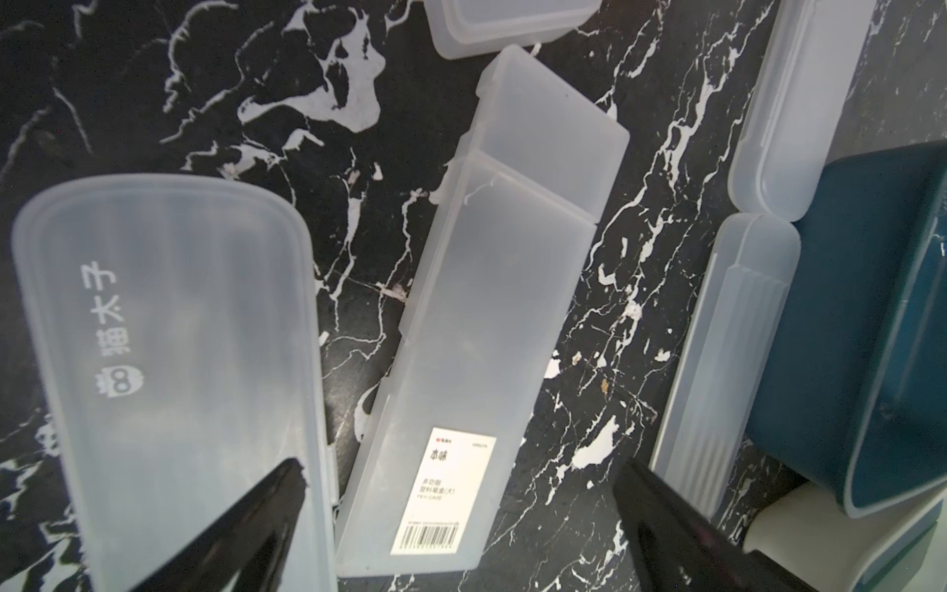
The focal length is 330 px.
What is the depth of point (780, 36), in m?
0.205
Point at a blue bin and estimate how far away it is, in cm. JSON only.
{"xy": [850, 408], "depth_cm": 20.5}
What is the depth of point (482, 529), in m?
0.156
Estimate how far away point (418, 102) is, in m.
0.135
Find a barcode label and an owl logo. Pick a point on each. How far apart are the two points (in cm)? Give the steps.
Barcode label: pixel (425, 535), depth ≈ 14.4 cm
Owl logo: pixel (120, 381), depth ≈ 10.3 cm
Gap in the image plane ≈ 11.6 cm
Depth gap = 14.4 - 10.3 = 4.1 cm
Total distance = √(gap in the image plane² + depth gap²) = √(11.6² + 4.1²) = 12.3 cm
